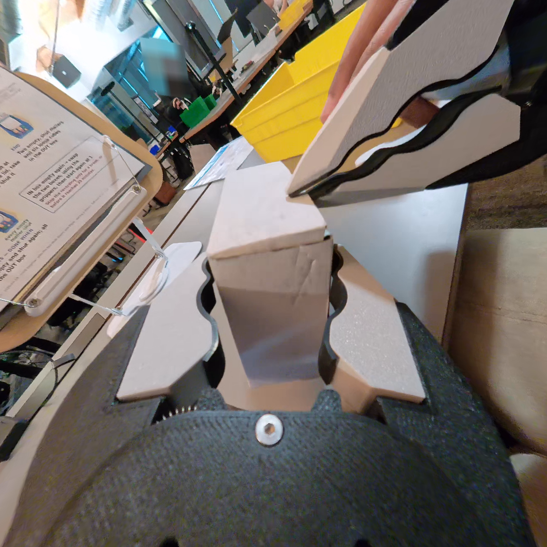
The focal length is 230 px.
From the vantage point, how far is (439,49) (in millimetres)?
85

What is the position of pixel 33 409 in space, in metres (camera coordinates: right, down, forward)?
(-0.469, 0.266, 0.448)

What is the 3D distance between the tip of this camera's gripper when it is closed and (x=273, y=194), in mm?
40

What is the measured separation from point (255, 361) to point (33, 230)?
332 mm

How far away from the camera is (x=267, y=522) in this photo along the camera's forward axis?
3.8 cm

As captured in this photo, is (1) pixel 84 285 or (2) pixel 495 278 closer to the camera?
(2) pixel 495 278

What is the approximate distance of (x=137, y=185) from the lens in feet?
1.102

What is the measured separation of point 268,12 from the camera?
2.841 m

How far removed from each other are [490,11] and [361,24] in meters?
0.061

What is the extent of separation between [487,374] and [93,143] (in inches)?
21.02

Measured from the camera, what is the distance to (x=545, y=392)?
0.531 ft

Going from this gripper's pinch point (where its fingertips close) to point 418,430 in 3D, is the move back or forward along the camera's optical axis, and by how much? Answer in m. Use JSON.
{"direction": "back", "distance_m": 0.099}

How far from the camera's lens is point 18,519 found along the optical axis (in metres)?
0.041

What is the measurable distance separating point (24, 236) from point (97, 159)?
13.9cm

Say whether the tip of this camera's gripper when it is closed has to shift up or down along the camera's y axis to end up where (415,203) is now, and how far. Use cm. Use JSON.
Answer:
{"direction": "up", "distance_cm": 5.2}

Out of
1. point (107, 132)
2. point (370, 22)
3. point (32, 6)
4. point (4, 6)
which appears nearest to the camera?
point (370, 22)

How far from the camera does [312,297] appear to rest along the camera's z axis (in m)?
0.116

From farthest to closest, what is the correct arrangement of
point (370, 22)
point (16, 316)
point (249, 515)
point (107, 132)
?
point (107, 132) > point (16, 316) > point (370, 22) > point (249, 515)

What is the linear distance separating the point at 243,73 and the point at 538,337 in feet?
11.855

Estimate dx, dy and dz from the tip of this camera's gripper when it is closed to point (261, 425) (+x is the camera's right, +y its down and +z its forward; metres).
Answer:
(-0.003, 0.048, -0.101)

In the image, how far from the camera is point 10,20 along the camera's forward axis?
2917mm

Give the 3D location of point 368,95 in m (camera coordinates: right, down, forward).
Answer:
(0.038, -0.070, 0.091)

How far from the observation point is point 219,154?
0.816 meters

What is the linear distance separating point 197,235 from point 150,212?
16.217ft

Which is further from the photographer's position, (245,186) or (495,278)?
(495,278)

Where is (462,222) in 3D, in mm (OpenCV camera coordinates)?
(151, -41, 183)
